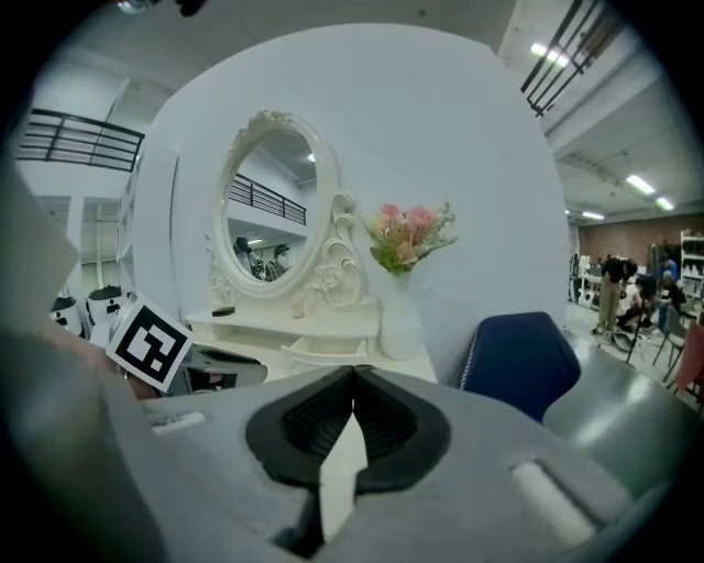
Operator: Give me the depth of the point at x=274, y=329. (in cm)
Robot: The camera is 37.4 centimeters from the point at x=274, y=329.
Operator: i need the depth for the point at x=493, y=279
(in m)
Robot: Around 0.388 meters.
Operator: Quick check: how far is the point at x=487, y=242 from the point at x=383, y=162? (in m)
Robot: I get 0.368 meters.
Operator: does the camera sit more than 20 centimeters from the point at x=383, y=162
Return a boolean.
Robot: true
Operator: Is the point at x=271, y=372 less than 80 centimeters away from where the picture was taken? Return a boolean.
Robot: true
